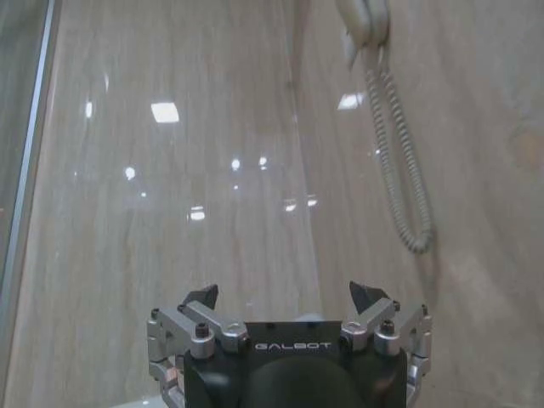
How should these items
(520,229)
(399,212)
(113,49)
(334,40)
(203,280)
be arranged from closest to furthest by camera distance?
(520,229) < (399,212) < (334,40) < (203,280) < (113,49)

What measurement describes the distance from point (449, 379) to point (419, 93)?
34.0 cm

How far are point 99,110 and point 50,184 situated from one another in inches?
11.72

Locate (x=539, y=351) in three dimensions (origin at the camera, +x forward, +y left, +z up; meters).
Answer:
(0.282, -0.279, -0.113)

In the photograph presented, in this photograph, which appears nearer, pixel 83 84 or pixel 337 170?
pixel 337 170

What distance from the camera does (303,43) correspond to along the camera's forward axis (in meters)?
1.107

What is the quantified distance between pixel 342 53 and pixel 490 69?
0.474 m

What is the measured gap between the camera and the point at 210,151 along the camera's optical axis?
1.179m

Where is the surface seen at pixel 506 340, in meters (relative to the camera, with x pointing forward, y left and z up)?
(0.316, -0.275, -0.117)

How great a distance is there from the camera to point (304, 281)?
105.4 cm

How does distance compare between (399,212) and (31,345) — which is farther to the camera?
(31,345)

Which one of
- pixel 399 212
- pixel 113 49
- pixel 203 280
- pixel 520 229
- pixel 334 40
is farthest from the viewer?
pixel 113 49

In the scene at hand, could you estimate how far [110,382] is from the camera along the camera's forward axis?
890mm

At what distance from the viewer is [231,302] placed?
1013 millimetres

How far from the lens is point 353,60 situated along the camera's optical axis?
673 millimetres

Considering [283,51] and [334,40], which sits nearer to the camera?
[334,40]

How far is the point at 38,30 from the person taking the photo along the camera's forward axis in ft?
3.932

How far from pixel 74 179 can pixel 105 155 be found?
0.440 feet

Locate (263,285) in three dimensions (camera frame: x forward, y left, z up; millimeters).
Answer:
(1040, 34, -219)

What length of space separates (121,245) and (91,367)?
1.060 feet

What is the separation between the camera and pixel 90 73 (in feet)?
3.990

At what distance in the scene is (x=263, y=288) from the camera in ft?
3.404

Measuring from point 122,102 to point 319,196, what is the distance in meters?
0.907
